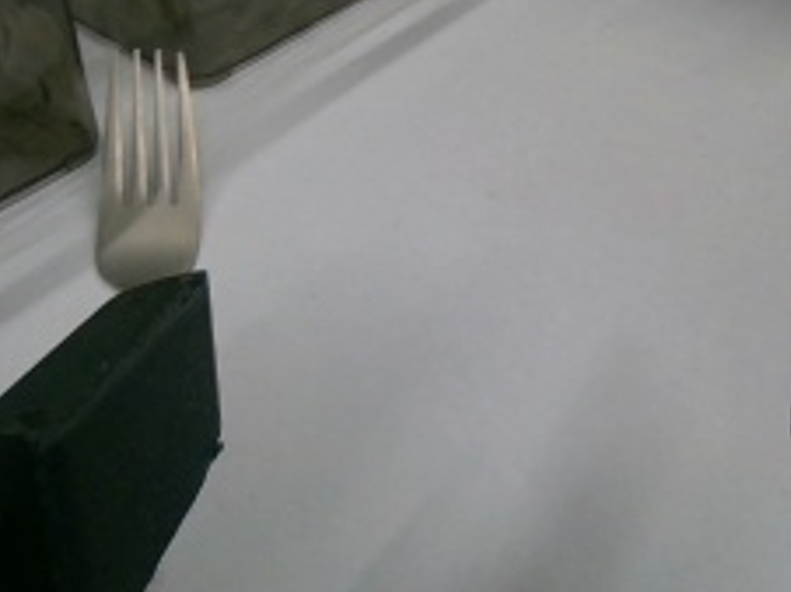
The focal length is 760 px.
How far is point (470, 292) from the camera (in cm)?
18.7
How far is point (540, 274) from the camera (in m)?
0.194
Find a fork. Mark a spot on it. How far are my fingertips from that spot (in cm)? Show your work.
Where the fingertips would meet: pixel (505, 317), depth ≈ 11.4 cm
Fork: pixel (148, 155), depth ≈ 20.5 cm
Forward = object depth - fingertip depth = 20.5 - 11.4 = 9.1 cm
Right of the fingertips ≈ -8.9 cm
Down from the fingertips ≈ -3.7 cm
Distance = √(forward² + right² + down²) = √(9.1² + (-8.9)² + (-3.7)²) = 13.3 cm
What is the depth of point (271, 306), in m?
0.178
